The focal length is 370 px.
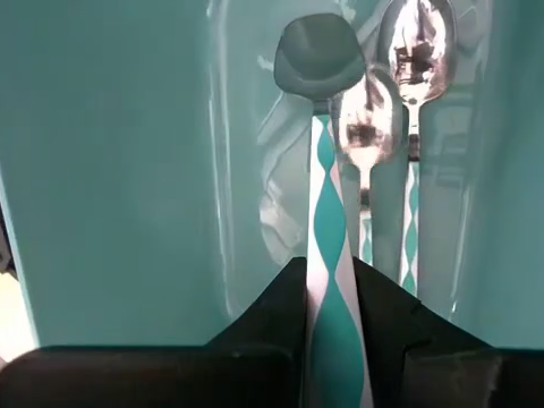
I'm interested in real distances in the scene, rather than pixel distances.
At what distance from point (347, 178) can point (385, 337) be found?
137 millimetres

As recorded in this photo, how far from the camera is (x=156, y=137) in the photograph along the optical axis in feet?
0.589

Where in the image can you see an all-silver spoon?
(319, 136)

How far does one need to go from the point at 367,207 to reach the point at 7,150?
0.158m

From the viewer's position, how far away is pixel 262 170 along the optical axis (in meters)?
0.212

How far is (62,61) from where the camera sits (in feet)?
0.443

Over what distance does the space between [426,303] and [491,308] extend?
1.38 inches

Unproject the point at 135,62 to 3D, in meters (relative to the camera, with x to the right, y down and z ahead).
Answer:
(-0.060, -0.062, 0.163)

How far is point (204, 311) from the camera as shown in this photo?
0.226 m

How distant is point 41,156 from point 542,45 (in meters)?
0.193

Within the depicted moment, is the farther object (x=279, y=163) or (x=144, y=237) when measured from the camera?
(x=279, y=163)

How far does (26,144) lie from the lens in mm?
127

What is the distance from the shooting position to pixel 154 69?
17.3 centimetres

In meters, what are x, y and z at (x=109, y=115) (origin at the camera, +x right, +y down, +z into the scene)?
(-0.067, -0.037, 0.155)

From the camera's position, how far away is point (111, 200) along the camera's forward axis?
160 millimetres

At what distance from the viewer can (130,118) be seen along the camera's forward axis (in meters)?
0.165
